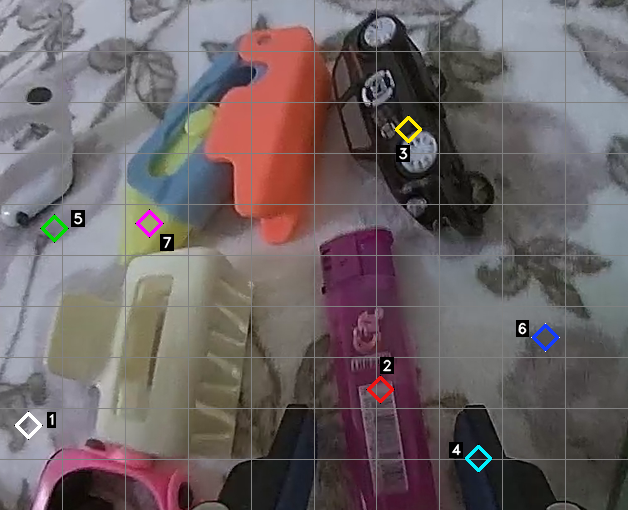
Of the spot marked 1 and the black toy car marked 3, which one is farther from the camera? spot marked 1
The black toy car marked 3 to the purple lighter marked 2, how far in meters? 0.063
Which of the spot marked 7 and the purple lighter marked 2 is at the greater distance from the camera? spot marked 7
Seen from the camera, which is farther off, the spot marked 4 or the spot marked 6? spot marked 6
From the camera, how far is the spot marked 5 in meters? 0.183
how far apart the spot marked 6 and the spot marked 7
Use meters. 0.119
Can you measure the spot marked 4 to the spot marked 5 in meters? 0.171
